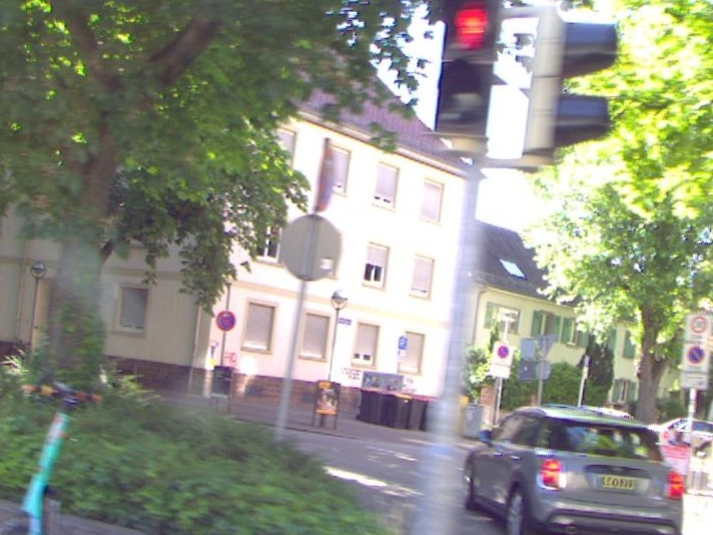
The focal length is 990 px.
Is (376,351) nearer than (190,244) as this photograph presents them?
No

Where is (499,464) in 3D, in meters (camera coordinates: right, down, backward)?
(1.64, 2.17, -11.26)

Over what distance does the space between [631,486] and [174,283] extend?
1045 inches

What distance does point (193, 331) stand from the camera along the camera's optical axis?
33820 millimetres

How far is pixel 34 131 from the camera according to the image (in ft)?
28.2

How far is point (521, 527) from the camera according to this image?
9983mm

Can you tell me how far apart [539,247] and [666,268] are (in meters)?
6.90

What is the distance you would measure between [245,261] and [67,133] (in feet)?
85.7

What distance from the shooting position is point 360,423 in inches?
1212

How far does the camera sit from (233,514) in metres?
6.65

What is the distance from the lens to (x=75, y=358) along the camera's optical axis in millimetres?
10214

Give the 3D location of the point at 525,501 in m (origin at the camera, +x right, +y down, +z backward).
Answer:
(1.73, 2.30, -9.98)

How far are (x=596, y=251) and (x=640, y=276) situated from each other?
254 centimetres

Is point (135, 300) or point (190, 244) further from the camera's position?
point (135, 300)

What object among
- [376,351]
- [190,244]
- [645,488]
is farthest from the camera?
[376,351]

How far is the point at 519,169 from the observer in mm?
4077

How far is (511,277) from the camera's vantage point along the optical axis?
174 feet

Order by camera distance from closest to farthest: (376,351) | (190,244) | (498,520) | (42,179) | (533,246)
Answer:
(42,179) → (498,520) → (190,244) → (376,351) → (533,246)

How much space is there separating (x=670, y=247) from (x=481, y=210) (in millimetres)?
39818

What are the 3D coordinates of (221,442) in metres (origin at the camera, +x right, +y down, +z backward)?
(-1.26, 1.57, -9.07)

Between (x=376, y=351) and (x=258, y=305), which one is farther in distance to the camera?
(x=376, y=351)

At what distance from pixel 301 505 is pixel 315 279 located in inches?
111

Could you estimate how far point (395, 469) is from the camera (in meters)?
17.0
